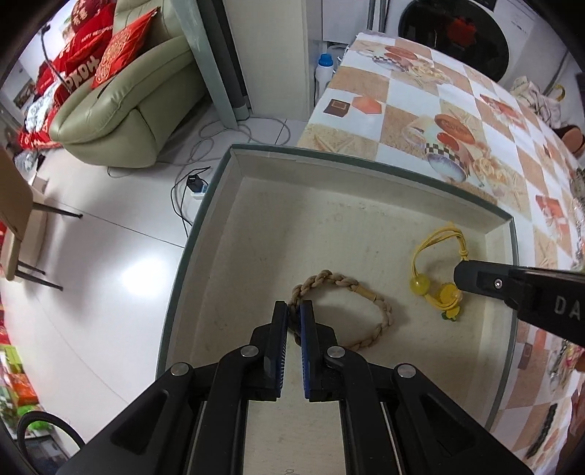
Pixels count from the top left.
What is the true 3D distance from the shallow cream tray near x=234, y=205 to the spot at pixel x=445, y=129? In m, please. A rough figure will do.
roughly 0.27 metres
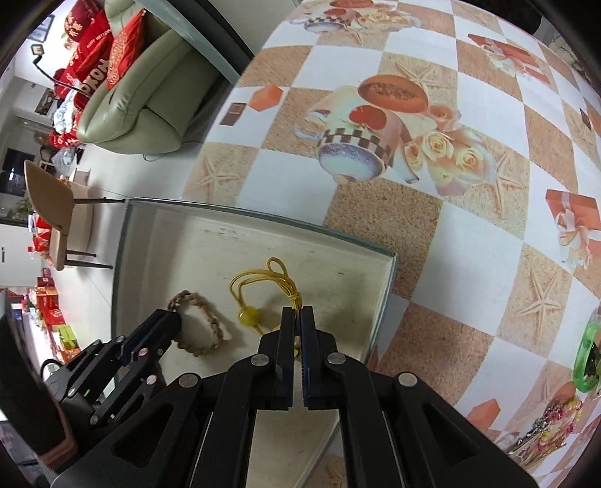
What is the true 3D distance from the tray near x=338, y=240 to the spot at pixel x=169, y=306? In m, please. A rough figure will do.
roughly 0.14 metres
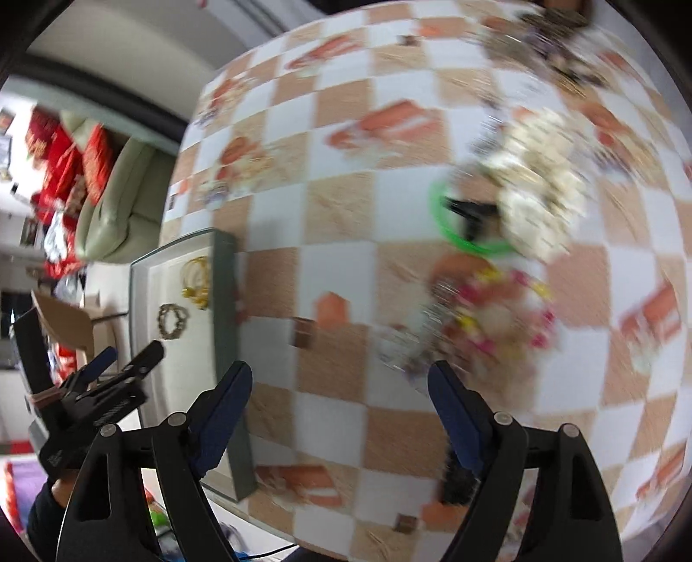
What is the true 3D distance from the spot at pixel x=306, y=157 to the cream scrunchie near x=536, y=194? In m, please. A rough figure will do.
roughly 0.20 metres
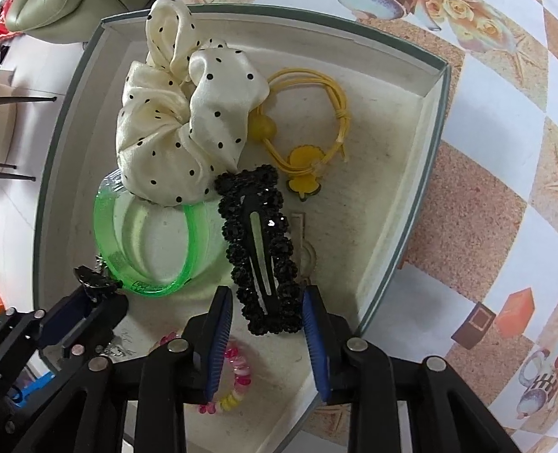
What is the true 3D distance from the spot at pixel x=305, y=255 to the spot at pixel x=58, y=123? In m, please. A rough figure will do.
roughly 0.18 metres
